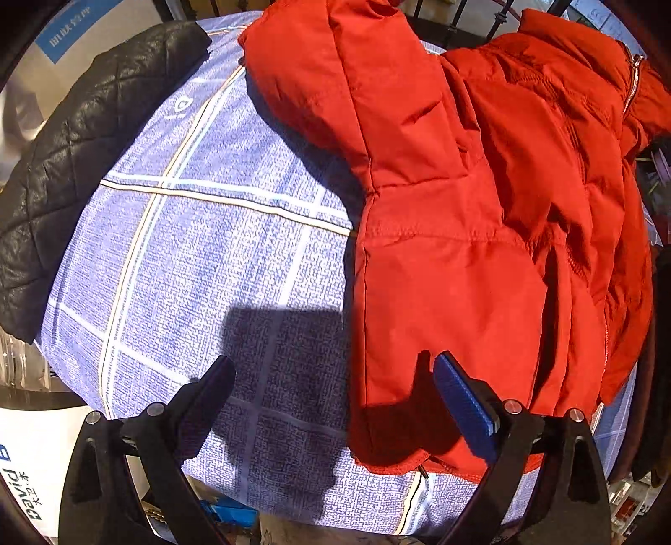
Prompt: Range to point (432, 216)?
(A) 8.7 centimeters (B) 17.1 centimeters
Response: (B) 17.1 centimeters

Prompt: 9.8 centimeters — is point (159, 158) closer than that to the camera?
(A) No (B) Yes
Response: (A) No

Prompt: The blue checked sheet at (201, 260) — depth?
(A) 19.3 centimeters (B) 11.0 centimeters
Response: (A) 19.3 centimeters

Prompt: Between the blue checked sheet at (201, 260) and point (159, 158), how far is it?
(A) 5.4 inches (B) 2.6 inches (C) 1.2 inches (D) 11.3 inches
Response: (A) 5.4 inches

